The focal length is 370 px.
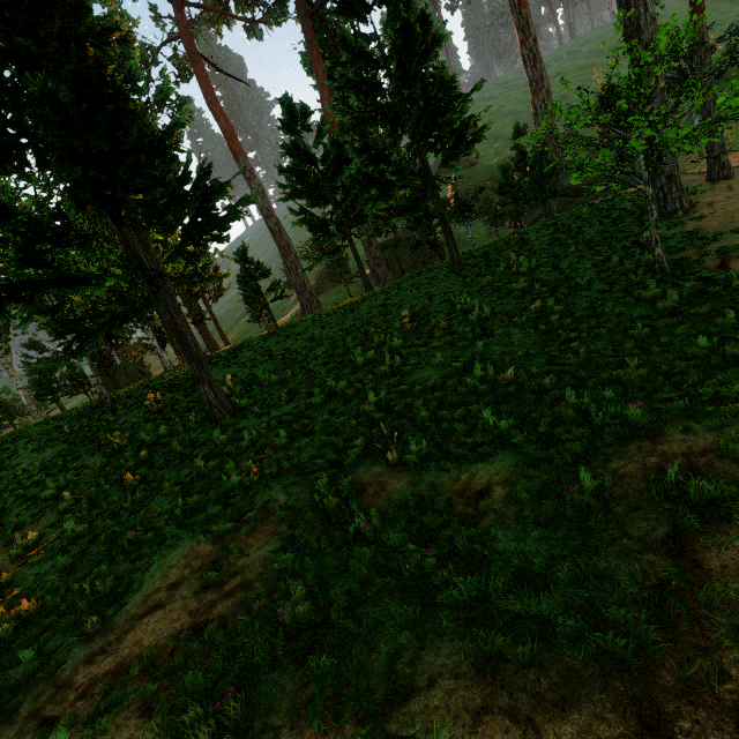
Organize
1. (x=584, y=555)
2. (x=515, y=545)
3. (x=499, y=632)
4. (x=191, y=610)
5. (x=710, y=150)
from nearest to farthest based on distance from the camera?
(x=499, y=632) < (x=584, y=555) < (x=515, y=545) < (x=191, y=610) < (x=710, y=150)

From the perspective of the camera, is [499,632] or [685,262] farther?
[685,262]

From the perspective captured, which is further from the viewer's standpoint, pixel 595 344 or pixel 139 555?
pixel 595 344

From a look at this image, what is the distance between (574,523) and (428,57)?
47.6ft

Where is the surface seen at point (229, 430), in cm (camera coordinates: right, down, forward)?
(-370, 160, 975)

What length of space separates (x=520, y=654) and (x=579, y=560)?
41.9 inches

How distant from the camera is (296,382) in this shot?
11.9 metres

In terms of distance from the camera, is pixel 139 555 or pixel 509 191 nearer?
pixel 139 555

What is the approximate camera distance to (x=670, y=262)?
980 cm

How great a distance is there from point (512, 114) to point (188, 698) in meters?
69.7

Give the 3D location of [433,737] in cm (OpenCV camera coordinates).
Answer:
(44, 252, 253)

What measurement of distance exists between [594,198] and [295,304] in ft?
110

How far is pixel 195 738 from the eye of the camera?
9.97 feet

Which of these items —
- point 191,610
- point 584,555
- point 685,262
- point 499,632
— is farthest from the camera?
point 685,262

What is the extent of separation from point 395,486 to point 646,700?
389 cm

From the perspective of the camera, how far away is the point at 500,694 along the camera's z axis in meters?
2.68

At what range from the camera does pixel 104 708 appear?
3895mm

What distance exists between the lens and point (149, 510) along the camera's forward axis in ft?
26.2

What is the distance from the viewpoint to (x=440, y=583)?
3.70 m

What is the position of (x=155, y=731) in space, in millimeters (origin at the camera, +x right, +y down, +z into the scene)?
(-1953, 3301, 3369)

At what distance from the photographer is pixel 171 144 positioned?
7.50 metres

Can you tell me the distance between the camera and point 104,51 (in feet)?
25.8

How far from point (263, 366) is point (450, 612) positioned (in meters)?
12.7
